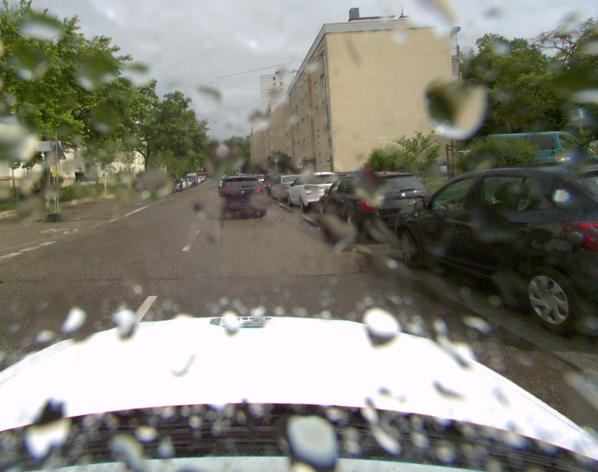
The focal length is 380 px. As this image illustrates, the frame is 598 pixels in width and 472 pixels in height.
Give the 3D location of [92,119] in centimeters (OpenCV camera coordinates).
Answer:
(-1167, -635, 1908)

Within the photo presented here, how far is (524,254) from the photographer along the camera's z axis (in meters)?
4.38

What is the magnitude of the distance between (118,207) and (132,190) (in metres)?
18.3

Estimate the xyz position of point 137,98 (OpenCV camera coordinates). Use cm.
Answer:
(-887, -734, 1874)

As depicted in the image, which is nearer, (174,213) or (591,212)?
(591,212)

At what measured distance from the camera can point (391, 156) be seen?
24.7 metres

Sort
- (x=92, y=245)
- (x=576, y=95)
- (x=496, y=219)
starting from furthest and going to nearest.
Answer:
(x=576, y=95)
(x=92, y=245)
(x=496, y=219)

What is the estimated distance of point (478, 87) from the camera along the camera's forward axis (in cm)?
3858

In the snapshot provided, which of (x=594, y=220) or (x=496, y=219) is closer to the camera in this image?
(x=594, y=220)

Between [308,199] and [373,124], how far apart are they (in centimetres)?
2664

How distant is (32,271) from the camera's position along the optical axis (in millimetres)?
5870

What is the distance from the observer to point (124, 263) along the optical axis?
661cm

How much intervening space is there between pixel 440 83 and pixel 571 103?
30.5 meters

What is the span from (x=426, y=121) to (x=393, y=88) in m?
4.55

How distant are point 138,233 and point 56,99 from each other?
11.1m

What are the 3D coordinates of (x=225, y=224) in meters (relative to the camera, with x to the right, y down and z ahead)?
(-2.51, -0.38, 12.45)

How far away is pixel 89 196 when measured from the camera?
2744cm

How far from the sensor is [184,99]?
45.7 m

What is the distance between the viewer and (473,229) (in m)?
4.79

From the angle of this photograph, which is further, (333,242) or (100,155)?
(100,155)

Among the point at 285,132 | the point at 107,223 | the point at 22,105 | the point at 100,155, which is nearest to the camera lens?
the point at 107,223

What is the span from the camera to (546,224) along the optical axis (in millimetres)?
3841

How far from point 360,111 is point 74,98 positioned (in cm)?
2764
